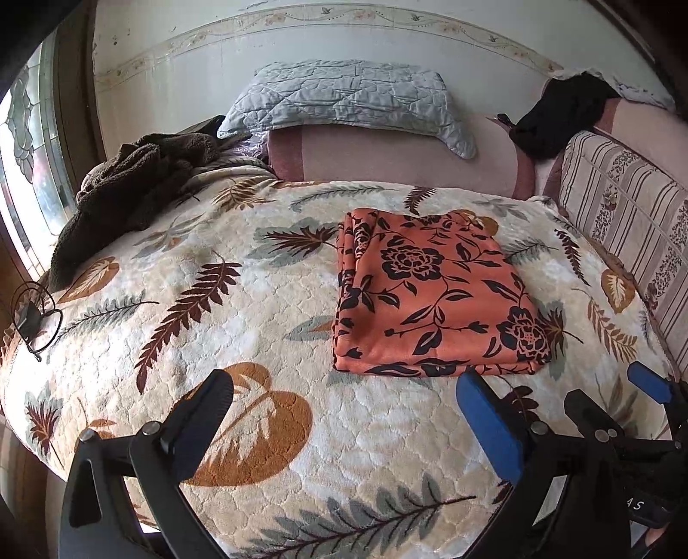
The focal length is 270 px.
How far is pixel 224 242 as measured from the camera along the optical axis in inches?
15.57

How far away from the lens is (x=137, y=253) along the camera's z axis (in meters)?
0.368

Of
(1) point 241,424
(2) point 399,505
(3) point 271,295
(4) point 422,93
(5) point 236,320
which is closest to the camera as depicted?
(2) point 399,505

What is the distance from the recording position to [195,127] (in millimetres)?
605

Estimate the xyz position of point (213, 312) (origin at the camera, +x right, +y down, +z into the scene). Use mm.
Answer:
(-155, 20, 289)

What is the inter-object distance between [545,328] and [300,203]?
482 mm

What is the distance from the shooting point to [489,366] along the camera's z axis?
0.742 feet

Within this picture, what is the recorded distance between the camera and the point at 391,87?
0.472 m

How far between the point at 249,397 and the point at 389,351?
0.432 feet

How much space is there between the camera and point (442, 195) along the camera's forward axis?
566mm

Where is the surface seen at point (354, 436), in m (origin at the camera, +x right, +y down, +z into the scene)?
(0.010, 0.116, 0.197)

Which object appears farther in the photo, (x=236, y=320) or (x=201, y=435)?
(x=236, y=320)

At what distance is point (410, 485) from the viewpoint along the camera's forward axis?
166 millimetres

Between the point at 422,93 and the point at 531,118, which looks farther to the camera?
the point at 531,118

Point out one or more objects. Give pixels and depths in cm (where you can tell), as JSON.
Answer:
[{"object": "pink bolster", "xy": [387, 159], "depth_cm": 60.4}, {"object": "leaf-patterned blanket", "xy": [241, 327], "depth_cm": 27.7}, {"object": "striped cushion", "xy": [624, 215]}, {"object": "orange floral garment", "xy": [434, 297], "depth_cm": 25.8}, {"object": "grey quilted pillow", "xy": [348, 99], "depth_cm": 47.3}, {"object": "black garment", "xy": [559, 116]}]

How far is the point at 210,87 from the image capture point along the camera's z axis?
661 millimetres

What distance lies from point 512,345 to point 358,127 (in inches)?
23.13

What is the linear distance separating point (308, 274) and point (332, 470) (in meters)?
0.241
